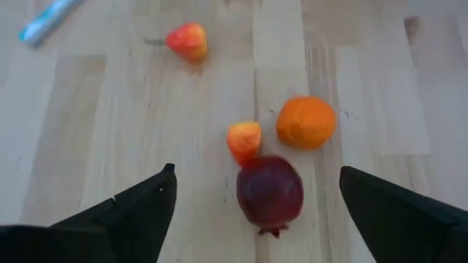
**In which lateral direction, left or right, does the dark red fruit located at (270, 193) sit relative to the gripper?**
right

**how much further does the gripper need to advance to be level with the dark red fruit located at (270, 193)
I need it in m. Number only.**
0.023

